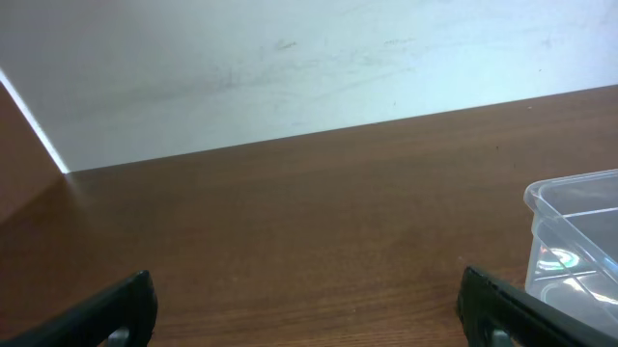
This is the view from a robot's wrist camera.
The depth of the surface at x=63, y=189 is 60.1 cm.
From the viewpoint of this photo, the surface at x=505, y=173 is 40.6 cm away.
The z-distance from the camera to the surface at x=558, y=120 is 50.4 cm.
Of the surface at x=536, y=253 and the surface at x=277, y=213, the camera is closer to the surface at x=536, y=253.
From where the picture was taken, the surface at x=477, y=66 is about 56.7 cm away.
